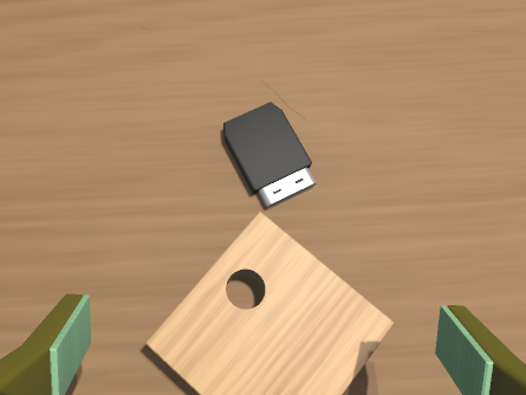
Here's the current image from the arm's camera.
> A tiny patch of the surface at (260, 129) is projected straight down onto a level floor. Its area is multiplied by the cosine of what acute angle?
0°
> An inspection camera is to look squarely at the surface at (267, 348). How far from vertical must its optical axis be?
0°
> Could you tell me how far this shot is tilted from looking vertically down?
17°
